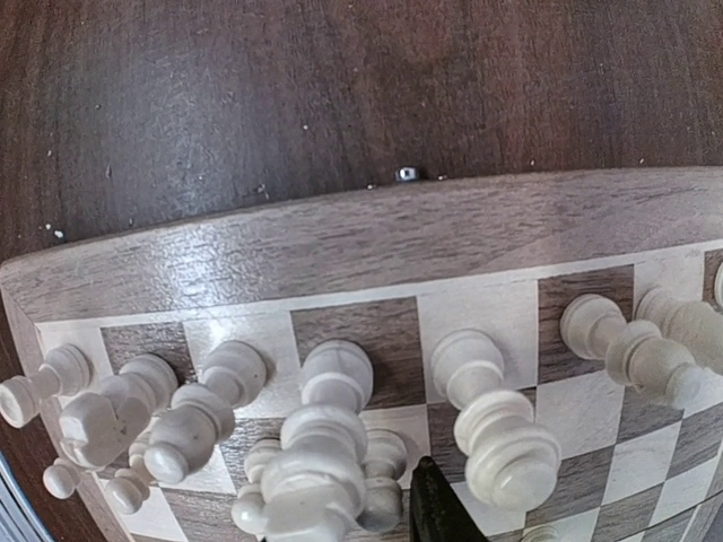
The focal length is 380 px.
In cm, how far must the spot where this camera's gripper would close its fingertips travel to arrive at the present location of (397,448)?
1.0

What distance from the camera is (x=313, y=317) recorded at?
0.300 ft

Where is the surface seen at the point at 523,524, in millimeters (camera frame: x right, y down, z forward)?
(53, 87, 103)

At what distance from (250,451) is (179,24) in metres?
0.136

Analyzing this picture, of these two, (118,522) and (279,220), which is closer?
(279,220)

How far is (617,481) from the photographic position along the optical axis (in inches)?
3.93

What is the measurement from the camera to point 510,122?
0.343 ft

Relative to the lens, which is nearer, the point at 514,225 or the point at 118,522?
the point at 514,225

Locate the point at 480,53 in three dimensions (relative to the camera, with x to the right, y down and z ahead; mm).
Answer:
(34, -65, 101)

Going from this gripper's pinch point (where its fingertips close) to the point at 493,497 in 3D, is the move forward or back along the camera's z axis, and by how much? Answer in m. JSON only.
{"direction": "back", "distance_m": 0.045}

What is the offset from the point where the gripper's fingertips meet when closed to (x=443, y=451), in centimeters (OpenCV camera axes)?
(2.0, -0.3, 0.5)

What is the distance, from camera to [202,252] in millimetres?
89

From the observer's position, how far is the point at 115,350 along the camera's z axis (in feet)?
0.311

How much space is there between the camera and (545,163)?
0.106 metres

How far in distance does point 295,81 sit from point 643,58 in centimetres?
12.1

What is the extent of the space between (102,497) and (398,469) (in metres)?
0.120

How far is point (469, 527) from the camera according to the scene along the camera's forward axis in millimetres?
59

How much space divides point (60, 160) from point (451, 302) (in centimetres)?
14.5

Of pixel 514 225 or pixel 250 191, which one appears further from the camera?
pixel 250 191

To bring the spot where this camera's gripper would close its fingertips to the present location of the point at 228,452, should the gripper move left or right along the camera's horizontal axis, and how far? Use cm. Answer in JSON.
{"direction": "left", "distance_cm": 4.3}

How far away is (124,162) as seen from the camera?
0.357 ft

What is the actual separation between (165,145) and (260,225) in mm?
53

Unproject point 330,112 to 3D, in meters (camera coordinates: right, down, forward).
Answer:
(-0.011, -0.045, 0.105)

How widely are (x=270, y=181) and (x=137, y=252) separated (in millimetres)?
44

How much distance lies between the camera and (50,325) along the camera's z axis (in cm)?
9.4
